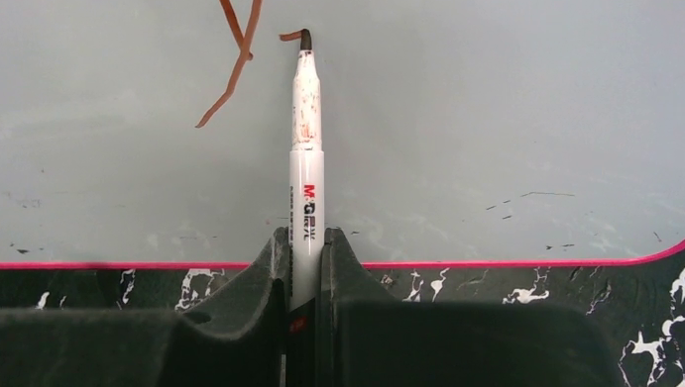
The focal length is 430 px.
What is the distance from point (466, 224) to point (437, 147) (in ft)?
0.207

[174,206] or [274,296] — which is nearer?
[274,296]

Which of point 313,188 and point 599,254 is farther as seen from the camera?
point 599,254

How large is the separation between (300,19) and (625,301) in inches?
10.71

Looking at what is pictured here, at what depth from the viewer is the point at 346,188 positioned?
189 millimetres

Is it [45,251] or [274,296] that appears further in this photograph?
[45,251]

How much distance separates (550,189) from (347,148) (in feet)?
0.321

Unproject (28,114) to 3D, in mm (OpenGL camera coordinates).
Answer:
(-111, 28, -148)

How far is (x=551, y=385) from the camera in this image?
0.030 meters

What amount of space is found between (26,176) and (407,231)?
174 millimetres

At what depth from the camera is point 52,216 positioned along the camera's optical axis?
0.660 ft

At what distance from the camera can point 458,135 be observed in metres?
0.165

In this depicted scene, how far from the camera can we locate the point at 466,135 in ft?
0.544

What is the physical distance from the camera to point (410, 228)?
219 mm

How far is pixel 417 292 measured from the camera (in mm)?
272

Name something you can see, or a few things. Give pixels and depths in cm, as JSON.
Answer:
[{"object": "white marker", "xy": [306, 164], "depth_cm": 11.9}]

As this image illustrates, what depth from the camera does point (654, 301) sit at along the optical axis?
27.6cm

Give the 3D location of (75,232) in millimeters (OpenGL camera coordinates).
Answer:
(-135, -19, -213)
